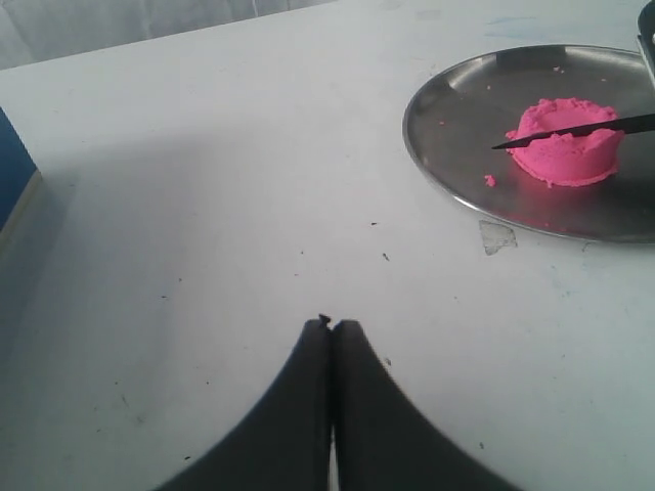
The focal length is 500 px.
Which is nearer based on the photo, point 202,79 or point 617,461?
point 617,461

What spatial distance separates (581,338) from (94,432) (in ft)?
0.816

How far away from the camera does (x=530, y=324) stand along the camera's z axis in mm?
271

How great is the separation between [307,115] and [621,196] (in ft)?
0.873

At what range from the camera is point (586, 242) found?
0.314m

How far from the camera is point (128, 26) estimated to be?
68.5 centimetres

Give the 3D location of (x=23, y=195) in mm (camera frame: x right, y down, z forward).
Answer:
(-242, -21, 407)

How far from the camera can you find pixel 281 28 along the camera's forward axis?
660 millimetres

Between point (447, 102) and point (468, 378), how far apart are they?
0.271m

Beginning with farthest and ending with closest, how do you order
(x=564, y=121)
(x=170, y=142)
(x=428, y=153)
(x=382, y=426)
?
(x=170, y=142)
(x=428, y=153)
(x=564, y=121)
(x=382, y=426)

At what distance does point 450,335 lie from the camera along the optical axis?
0.271 m

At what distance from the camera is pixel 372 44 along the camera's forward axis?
1.912 ft

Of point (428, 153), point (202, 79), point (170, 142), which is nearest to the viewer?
point (428, 153)

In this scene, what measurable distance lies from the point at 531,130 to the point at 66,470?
0.341m

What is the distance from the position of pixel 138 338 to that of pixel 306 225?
0.421 feet

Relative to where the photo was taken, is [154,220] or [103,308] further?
[154,220]

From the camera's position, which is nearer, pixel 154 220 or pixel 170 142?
pixel 154 220

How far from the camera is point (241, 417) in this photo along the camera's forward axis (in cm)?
24.7

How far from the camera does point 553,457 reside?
0.715ft

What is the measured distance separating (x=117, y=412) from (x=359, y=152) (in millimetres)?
257

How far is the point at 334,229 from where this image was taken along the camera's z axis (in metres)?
0.345

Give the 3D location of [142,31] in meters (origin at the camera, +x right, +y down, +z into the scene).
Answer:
(-0.250, -0.261, 0.692)

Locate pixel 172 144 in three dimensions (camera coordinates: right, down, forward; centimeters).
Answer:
(-13.9, -7.0, 45.6)
